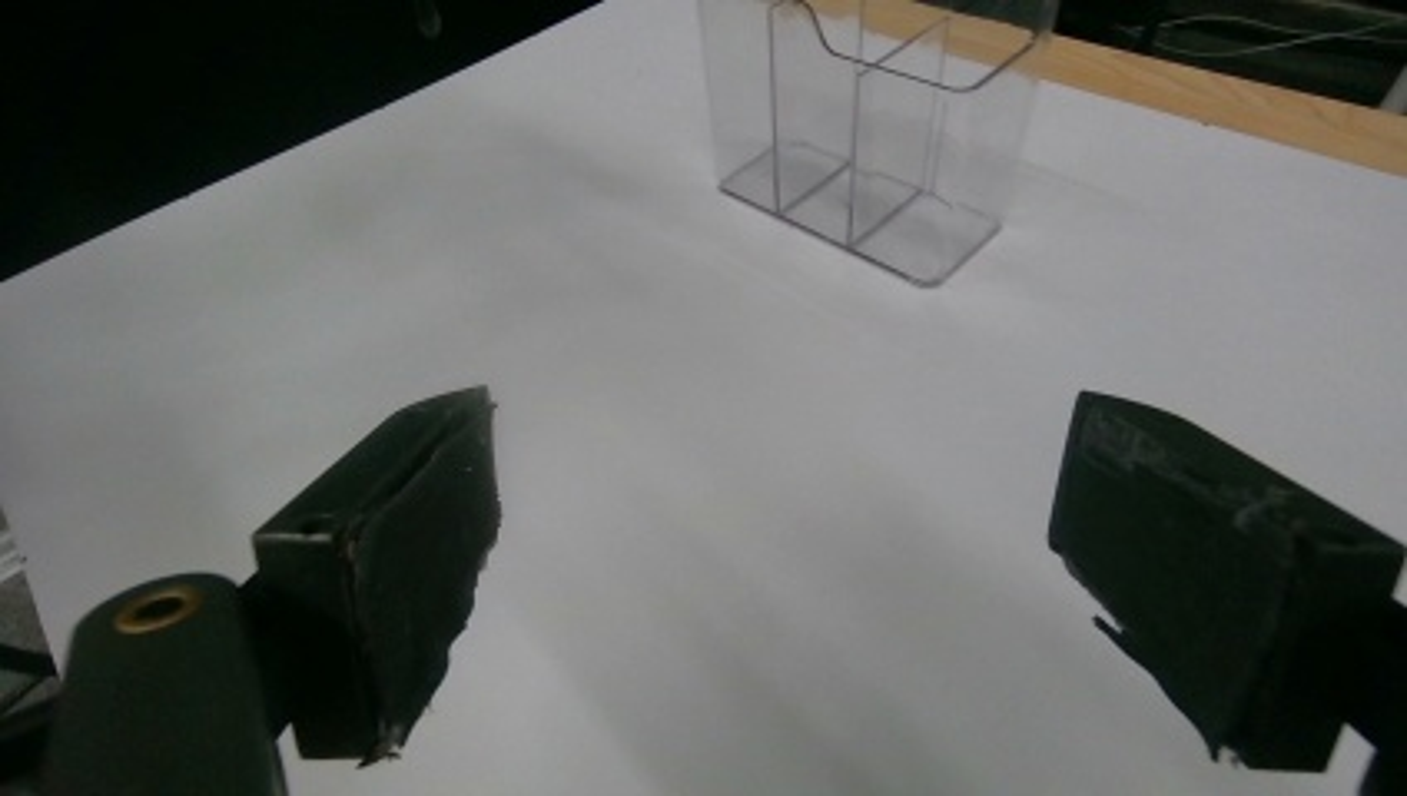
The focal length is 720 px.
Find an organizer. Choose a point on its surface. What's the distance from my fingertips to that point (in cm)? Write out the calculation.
Where the fingertips would meet: at (758, 453), depth ≈ 11.2 cm
Organizer: at (871, 91), depth ≈ 25.6 cm
Ahead = object depth − fingertip depth = 25.6 − 11.2 = 14.4 cm
Right of the fingertips ≈ 5.2 cm
Down from the fingertips ≈ -11.9 cm
Total distance = √(ahead² + right² + down²) = √(14.4² + 5.2² + (-11.9)²) = 19.4 cm
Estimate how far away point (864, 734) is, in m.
0.192
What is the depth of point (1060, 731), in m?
0.187
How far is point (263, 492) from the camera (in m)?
0.267
